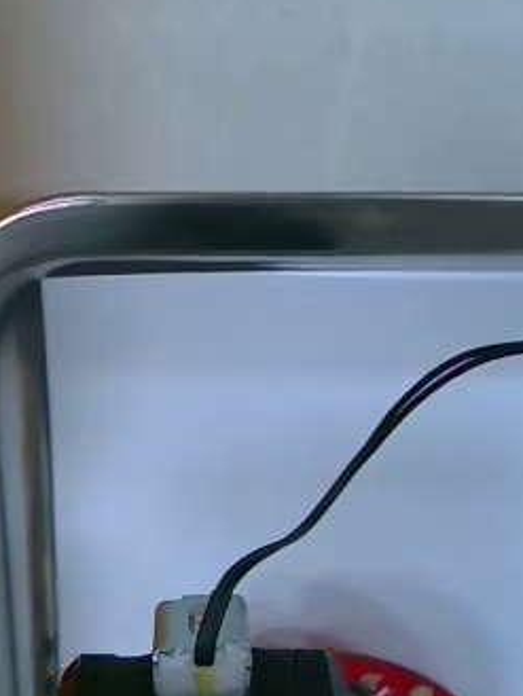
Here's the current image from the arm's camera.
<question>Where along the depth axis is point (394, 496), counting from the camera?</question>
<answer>Approximately 21.0 centimetres.</answer>
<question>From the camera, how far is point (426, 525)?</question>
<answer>Approximately 21.4 centimetres.</answer>
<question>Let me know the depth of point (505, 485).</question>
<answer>Approximately 21.3 centimetres.</answer>
